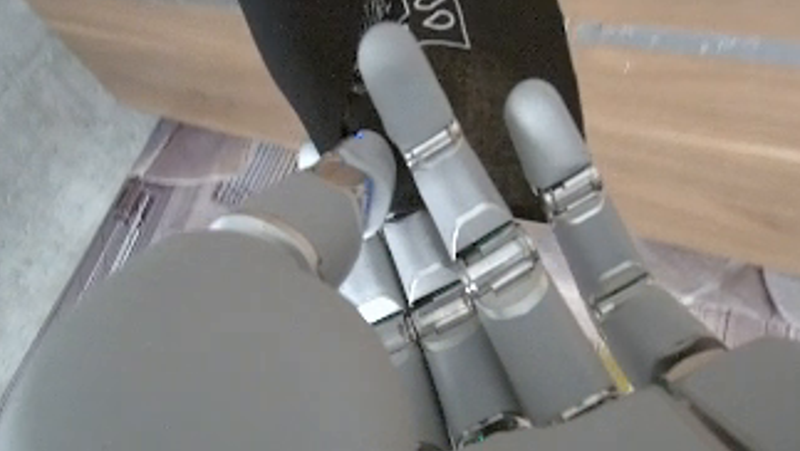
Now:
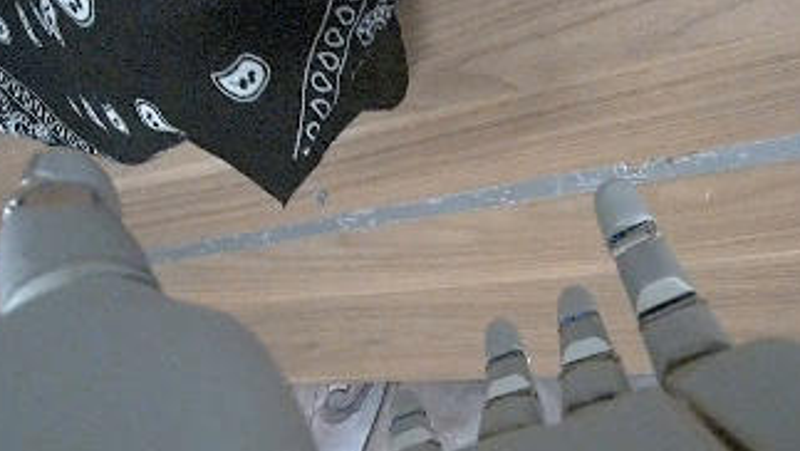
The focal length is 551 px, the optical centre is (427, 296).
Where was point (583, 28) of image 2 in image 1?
out of view
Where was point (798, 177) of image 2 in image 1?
[695, 71]
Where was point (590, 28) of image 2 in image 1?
out of view
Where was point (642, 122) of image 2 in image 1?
out of view
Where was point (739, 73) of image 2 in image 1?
out of view
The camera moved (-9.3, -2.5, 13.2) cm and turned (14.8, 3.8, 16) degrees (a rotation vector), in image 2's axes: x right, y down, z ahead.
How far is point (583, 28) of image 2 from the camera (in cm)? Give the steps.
In image 1: out of view, so can't triangulate
Depth: about 30.4 cm
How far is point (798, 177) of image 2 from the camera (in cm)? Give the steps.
In image 1: (695, 71)
Lens distortion: small, but non-square pixels can throw off triangulation
Depth: about 35.8 cm
